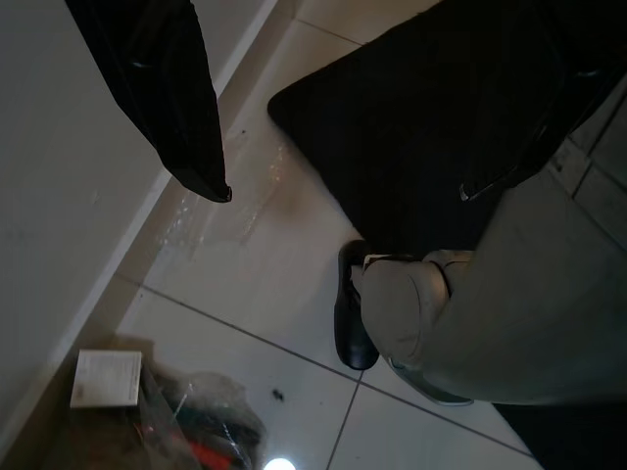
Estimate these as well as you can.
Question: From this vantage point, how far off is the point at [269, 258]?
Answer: ~63.5 cm

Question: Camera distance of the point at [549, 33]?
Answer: ~7.1 cm

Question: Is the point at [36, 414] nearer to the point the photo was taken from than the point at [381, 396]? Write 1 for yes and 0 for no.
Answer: 1

